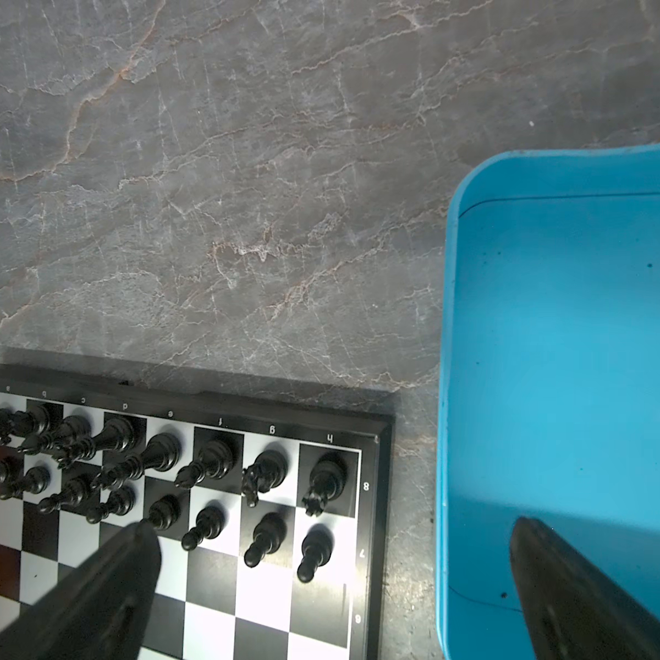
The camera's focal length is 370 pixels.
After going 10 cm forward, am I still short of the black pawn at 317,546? No.
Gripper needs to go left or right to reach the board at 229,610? Hmm, left.
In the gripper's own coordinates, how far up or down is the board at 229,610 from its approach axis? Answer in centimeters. The up/down move of the end effector in its own frame that lines it up with the board at 229,610 is 13.4 cm down.
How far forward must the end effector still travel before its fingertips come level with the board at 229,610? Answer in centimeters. Roughly 5.5 cm ahead of the tips.
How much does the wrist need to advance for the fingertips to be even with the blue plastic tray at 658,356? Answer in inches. 3.0 in from the fingertips.
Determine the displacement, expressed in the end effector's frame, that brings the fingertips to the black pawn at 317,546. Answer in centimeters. The gripper should go 0.6 cm left, 8.4 cm down and 5.6 cm forward.
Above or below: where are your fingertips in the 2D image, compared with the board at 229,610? The fingertips appear above the board at 229,610 in the 2D image.
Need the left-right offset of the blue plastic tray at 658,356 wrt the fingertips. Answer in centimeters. Best guess: 14.5 cm right.
